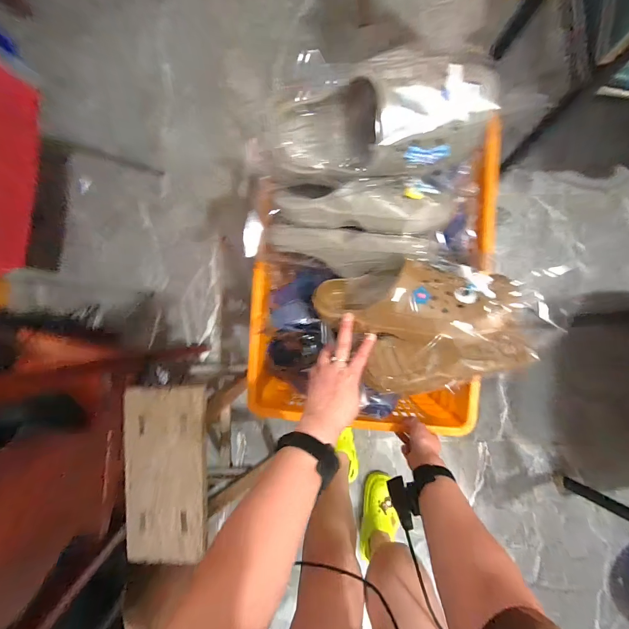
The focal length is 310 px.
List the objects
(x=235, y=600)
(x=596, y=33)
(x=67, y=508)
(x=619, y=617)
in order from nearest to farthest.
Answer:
(x=235, y=600) < (x=67, y=508) < (x=596, y=33) < (x=619, y=617)

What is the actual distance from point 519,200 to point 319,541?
3.888ft

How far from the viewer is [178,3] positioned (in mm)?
1166

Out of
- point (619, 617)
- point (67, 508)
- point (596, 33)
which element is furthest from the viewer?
point (619, 617)

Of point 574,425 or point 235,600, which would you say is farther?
point 574,425

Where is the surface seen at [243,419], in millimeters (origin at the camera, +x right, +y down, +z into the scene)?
(-245, 371, 1081)

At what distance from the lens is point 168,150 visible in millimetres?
1127

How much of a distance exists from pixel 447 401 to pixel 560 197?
2.741ft

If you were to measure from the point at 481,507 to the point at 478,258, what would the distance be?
90.9 cm

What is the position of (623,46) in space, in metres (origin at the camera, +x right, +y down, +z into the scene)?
(0.526, -0.454, 0.525)

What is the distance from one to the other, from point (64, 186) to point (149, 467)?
1073 millimetres

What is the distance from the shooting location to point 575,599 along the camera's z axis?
1.036 meters

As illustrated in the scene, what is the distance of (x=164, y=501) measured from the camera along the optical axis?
0.615 metres

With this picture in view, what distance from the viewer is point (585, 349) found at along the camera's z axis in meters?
1.048

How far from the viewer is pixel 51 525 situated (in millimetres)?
455

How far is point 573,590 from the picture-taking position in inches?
41.00

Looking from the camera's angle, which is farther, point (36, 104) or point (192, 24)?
point (192, 24)

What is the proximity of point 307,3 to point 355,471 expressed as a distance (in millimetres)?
1656

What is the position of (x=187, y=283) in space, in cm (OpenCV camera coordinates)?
(-45.7, -11.2, 112.8)

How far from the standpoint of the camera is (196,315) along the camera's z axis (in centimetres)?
112.3

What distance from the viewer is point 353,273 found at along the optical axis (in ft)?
1.721

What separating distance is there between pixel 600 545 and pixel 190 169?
196.3 cm
